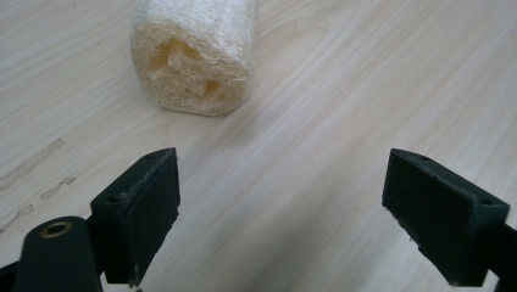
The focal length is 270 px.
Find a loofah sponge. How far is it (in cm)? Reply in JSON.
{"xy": [193, 34], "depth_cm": 11.1}
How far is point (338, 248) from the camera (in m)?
0.129
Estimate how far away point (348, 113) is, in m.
0.162
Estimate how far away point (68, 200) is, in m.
0.141
